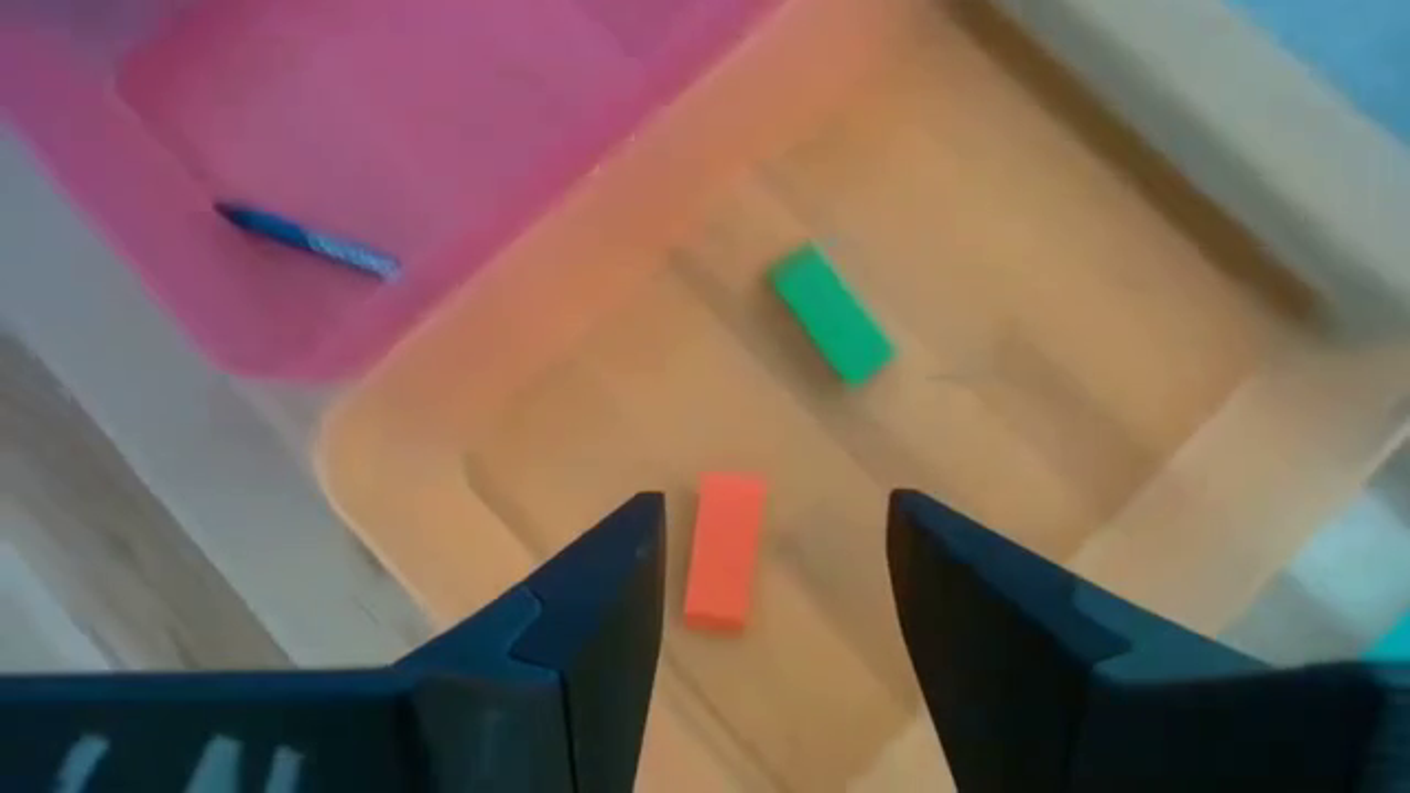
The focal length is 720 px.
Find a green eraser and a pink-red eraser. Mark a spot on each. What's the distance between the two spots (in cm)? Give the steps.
Green eraser: at (833, 313), depth ≈ 23.6 cm
Pink-red eraser: at (723, 549), depth ≈ 22.7 cm
Difference in the image plane ≈ 8.4 cm
Depth difference = 23.6 - 22.7 = 0.9 cm
Total distance = √(difference in the image plane² + depth difference²) = √(8.4² + 0.9²) = 8.4 cm
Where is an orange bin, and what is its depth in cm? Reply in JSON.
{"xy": [1036, 419], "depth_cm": 23.9}
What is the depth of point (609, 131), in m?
0.254
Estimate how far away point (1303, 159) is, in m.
0.201
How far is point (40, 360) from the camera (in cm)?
24.6
